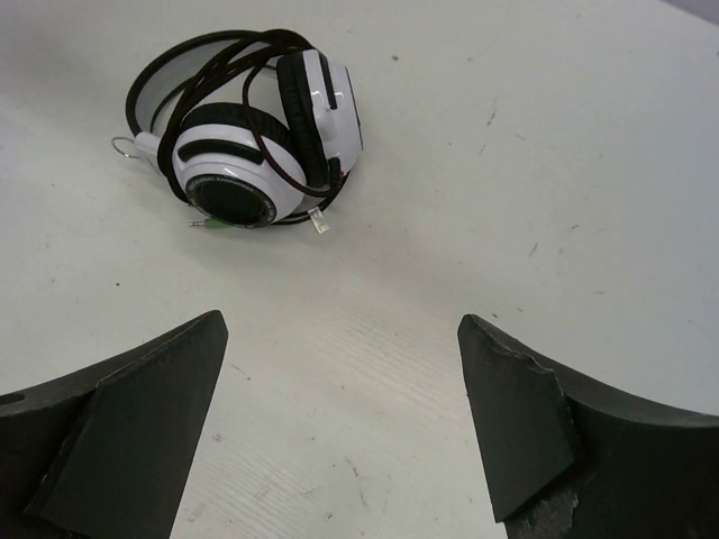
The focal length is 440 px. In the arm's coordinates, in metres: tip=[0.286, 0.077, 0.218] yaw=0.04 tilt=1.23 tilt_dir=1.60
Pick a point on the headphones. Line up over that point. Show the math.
Headphones: at (230, 160)
Spot straight below the gripper: (344, 385)
Gap right in the picture ≈ -0.078 m
Gap up in the picture ≈ 0.135 m
Picture right, in the arm's axes = (cos(yaw), sin(yaw)) = (cos(0.04), sin(0.04)) = (0.999, 0.040)
Picture up, in the arm's axes = (-sin(yaw), cos(yaw)) = (-0.040, 0.999)
Move = gap right * picture right + gap up * picture up = -0.078 * (0.999, 0.040) + 0.135 * (-0.040, 0.999) = (-0.083, 0.132) m
Goal = tip + move = (0.286, 0.077) + (-0.083, 0.132) = (0.203, 0.209) m
Distance to move = sqrt((-0.083)^2 + 0.132^2) = 0.156 m
Lined up to begin with (within 0.02 m)? 0.156 >= 0.02, so no
